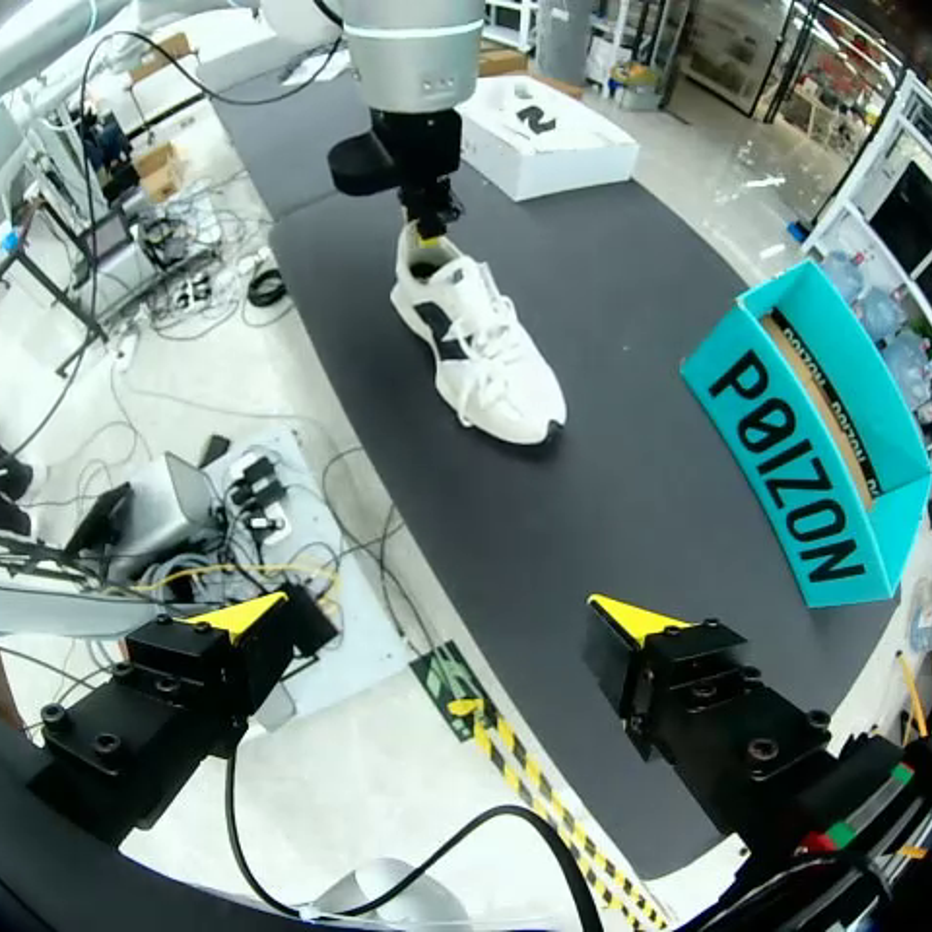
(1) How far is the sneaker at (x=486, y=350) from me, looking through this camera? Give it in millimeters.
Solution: About 412 millimeters
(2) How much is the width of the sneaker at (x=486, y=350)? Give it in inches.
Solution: About 4.1 inches
